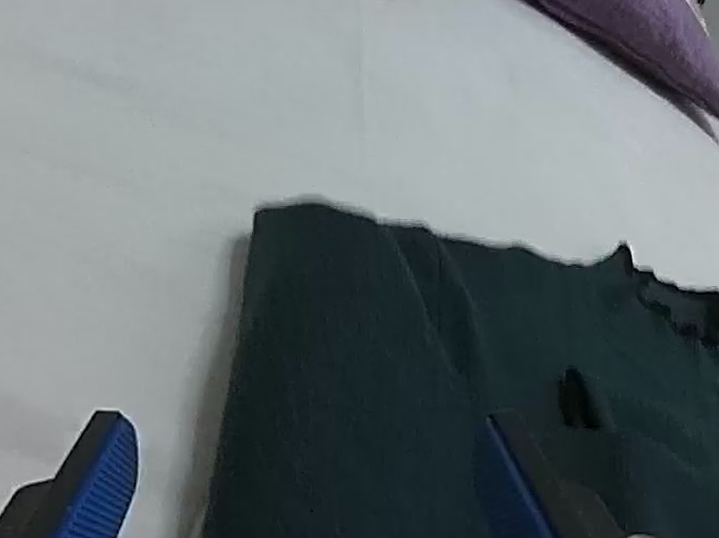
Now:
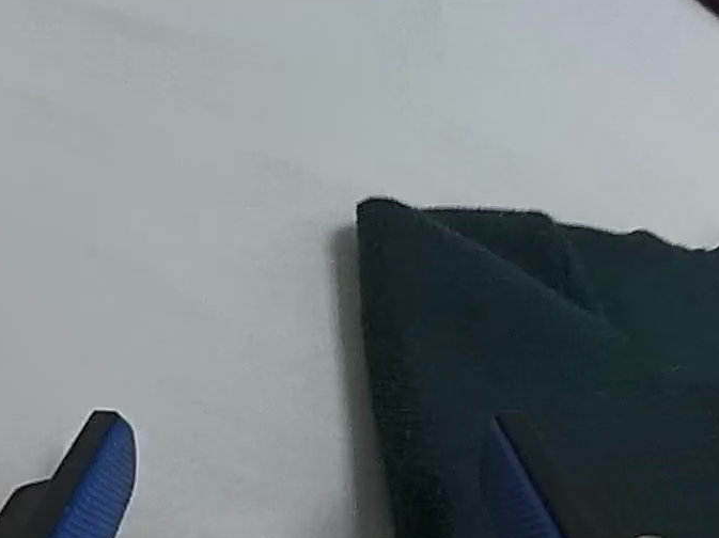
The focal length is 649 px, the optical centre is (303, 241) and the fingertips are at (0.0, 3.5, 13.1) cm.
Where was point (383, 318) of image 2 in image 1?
[276, 316]
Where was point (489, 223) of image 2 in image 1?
[374, 234]
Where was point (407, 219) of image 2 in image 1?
[298, 227]
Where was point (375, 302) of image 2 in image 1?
[267, 301]
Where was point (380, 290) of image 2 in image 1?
[273, 291]
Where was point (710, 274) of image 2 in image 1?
[586, 285]
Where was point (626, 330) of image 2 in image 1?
[503, 320]
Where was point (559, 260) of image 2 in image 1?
[437, 268]
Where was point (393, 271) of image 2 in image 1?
[285, 274]
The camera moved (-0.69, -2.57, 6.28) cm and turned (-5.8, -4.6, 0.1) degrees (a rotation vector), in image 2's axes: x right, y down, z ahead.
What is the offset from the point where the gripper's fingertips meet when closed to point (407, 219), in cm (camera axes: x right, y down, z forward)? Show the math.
Same point in image 1: (298, 227)
Lens distortion: small
Without the rotation = (298, 227) rotated by (5.8, 4.6, -0.1) degrees = (350, 161)
Disparity in y = 161 − 219 = -58 px
Pixels from centre = 161 − 241 = -80 px
Depth = (focal length × move down − pixels from centre × move ahead) ÷ disparity = (649 × (-2.57) − (-80) × 6.28) ÷ (-58) = (-1667.93 − (-502.4)) ÷ (-58) = -1165.53 ÷ (-58) = 20.1 cm
Right of the camera = (x − centre x) × depth ÷ focal length = (407 − 303) × 20.1 ÷ 649 = 3.2 cm
Down from the camera = (y − centre y) × depth ÷ focal length = (219 − 241) × 20.1 ÷ 649 = -0.7 cm
From the fingertips = (right, down, depth) − fingertips = (3.2, -0.7, 20.1) − (0.0, 3.5, 13.1) = (3.2, -4.2, 7.0) cm
If I closed now, would that point be between the fingertips? no
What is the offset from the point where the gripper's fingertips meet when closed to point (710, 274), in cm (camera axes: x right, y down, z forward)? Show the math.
Same point in image 1: (586, 285)
Lens distortion: too large to triangulate
Depth by eye ≈ 25.6 cm
Right of the camera ≈ 18.8 cm
Down from the camera ≈ 1.5 cm
From the fingertips = (right, down, depth) − fingertips = (18.8, 1.5, 25.6) − (0.0, 3.5, 13.1) = (18.8, -2.0, 12.5) cm
If I closed now, would that point be between the fingertips? no
